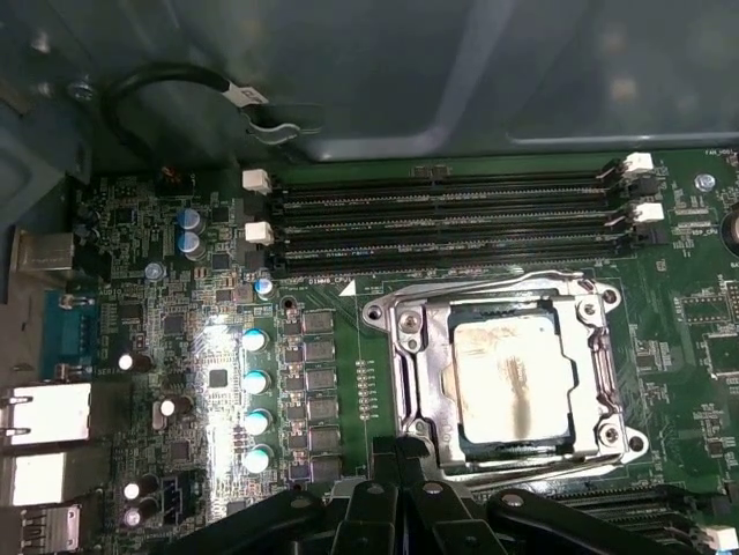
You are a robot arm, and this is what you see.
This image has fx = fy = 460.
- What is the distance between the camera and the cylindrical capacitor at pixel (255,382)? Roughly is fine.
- About 6in.
